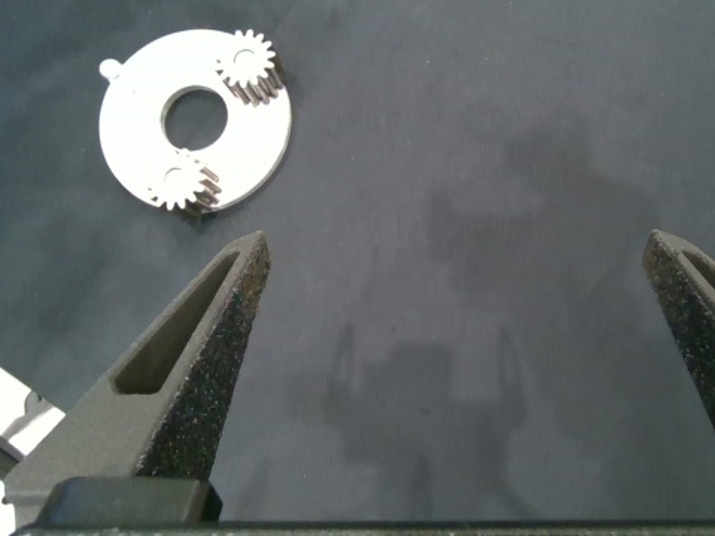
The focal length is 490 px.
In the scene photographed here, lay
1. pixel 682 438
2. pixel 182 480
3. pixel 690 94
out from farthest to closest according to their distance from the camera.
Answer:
pixel 690 94 → pixel 682 438 → pixel 182 480

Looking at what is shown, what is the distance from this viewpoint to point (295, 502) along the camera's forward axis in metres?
0.326

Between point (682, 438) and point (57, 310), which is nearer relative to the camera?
point (682, 438)

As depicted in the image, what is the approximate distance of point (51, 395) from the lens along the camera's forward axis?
1.173 feet

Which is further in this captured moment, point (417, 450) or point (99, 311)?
point (99, 311)

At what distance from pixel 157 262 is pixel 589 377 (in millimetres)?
311

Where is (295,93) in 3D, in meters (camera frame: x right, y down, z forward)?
(-0.044, -0.129, 0.364)

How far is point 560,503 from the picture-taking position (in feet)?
0.993

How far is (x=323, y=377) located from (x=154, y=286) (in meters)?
0.137

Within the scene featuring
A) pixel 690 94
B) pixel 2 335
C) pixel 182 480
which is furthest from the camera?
pixel 2 335

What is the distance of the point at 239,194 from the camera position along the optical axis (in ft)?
1.149

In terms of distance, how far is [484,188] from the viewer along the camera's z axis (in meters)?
0.336

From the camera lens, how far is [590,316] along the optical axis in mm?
315

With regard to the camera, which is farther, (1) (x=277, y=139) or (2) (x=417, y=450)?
(1) (x=277, y=139)

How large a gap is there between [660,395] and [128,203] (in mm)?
396

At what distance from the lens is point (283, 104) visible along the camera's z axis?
0.355 m

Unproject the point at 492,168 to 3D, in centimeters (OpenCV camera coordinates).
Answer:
(9.7, -7.1, 33.7)

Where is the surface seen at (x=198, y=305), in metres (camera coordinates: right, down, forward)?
(-0.032, 0.008, 0.103)

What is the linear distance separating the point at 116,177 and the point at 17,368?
0.149m

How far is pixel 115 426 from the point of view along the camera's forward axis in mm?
76

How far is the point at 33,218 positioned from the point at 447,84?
12.47 inches

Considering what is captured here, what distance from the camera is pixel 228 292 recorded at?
0.344 feet

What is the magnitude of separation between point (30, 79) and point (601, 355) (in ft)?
1.522
